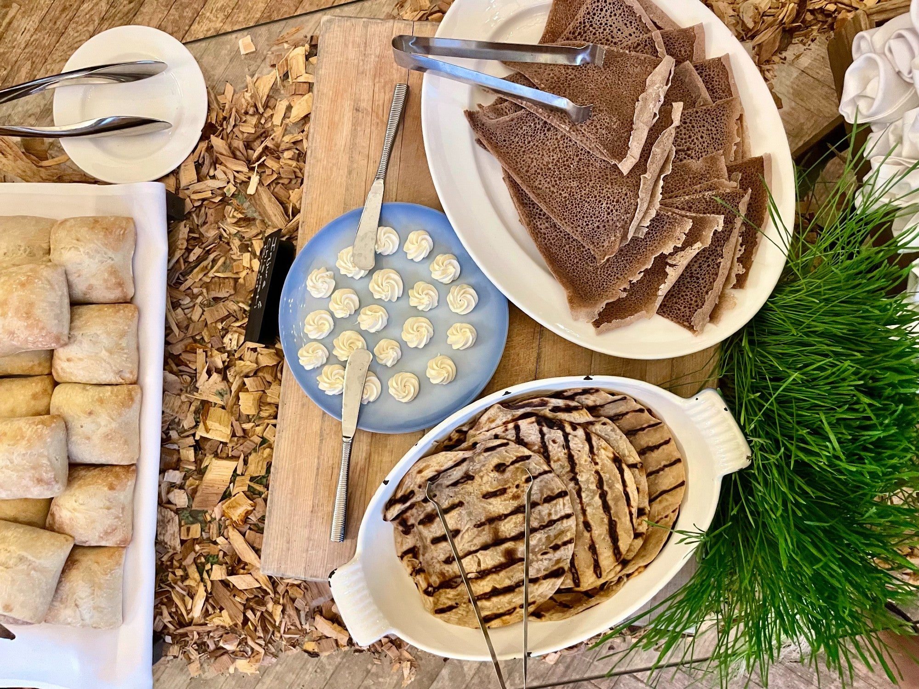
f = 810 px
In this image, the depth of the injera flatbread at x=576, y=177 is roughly 69.6 centimetres.
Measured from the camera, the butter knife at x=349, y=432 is 72.0 centimetres away.
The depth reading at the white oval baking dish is 68.1 centimetres.
